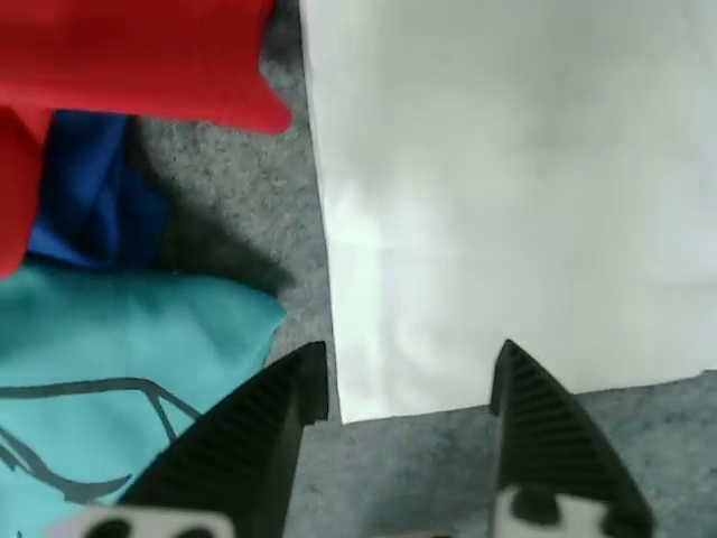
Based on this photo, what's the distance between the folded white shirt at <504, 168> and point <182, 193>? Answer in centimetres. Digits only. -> 10.9
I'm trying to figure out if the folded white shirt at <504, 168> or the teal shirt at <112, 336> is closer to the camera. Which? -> teal shirt
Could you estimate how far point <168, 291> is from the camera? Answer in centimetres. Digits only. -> 15.3
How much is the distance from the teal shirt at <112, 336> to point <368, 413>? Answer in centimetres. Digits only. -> 11.4
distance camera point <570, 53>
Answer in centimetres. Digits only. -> 15.5
